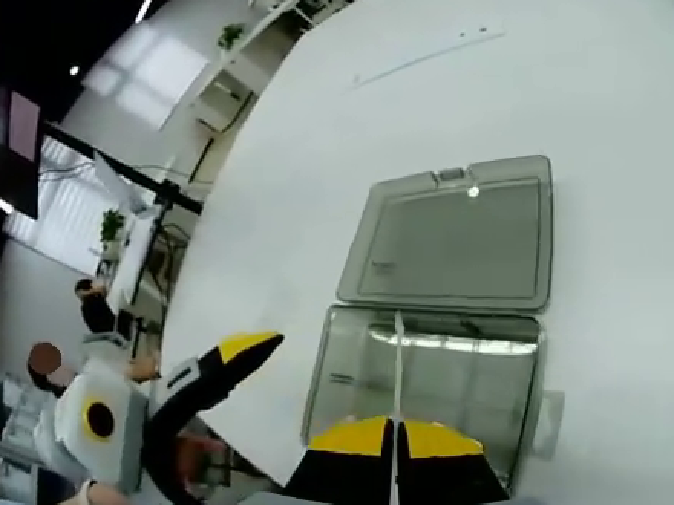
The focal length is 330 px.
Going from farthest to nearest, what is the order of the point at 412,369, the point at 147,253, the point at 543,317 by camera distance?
the point at 147,253, the point at 412,369, the point at 543,317

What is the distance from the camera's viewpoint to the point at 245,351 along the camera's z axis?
21.2 centimetres

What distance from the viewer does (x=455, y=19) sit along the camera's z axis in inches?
15.75

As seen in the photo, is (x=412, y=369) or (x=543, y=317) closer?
(x=543, y=317)

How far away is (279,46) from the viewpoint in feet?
11.06

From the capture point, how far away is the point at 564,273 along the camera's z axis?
179 millimetres

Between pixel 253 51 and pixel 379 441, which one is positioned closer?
pixel 379 441

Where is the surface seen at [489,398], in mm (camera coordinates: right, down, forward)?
(98, 97, 181)

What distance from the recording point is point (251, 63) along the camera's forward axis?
3.19 metres

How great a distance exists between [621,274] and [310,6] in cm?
434.6

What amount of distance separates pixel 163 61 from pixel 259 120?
4829 millimetres

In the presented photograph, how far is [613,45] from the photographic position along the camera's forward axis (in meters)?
0.19

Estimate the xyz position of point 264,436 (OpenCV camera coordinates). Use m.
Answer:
(-0.091, 0.205, 0.321)

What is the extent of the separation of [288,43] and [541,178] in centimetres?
423.5

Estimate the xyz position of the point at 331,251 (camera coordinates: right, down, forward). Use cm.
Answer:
(-0.6, -0.1, 35.6)

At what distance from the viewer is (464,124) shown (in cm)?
29.5

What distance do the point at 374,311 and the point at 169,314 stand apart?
659mm

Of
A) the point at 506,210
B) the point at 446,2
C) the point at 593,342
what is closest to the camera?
the point at 593,342

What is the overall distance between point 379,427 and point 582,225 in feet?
0.64

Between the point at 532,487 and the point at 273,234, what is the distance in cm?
42.5

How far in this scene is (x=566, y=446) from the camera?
133 millimetres

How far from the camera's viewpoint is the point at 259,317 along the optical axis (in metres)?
0.41

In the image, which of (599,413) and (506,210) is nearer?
(599,413)
